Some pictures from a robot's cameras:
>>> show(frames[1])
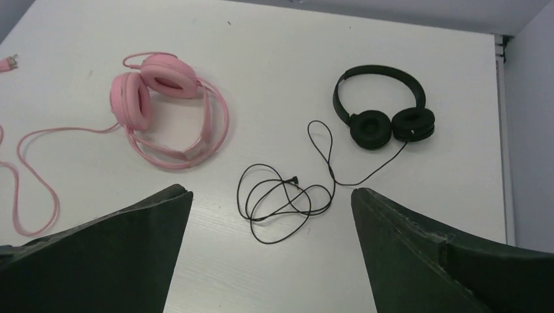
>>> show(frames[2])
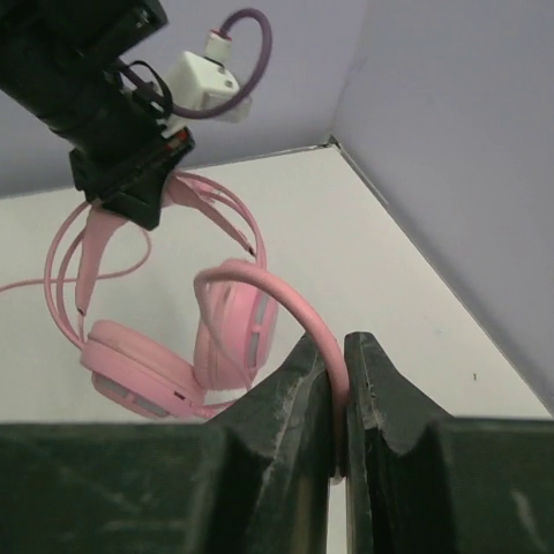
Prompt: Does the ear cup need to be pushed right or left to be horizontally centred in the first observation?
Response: Left.

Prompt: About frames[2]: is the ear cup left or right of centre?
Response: Left.

